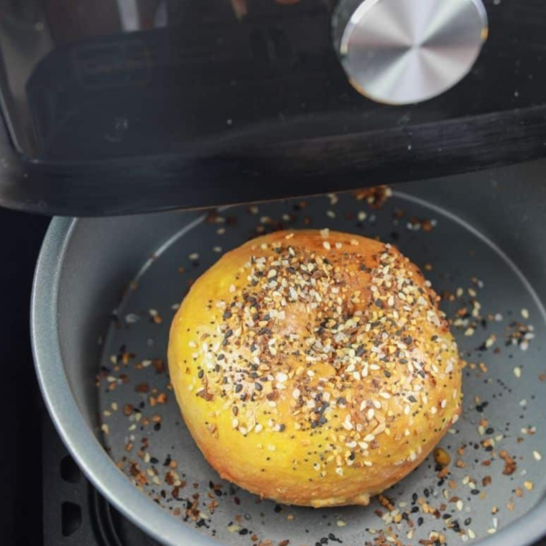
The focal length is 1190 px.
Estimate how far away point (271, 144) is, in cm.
34.7
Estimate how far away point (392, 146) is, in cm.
35.3
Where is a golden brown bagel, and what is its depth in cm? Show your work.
Pixel: (315, 368)
Endpoints: (173, 325), (460, 411)
Size in pixels = sqrt((460 - 173)^2 + (411 - 325)^2) = 300 px
Real size ≈ 10.3 cm
Distance = focal length * real size / size in pixels = 1190 * 10.3 / 300 = 40.9 cm
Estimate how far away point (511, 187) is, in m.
0.469
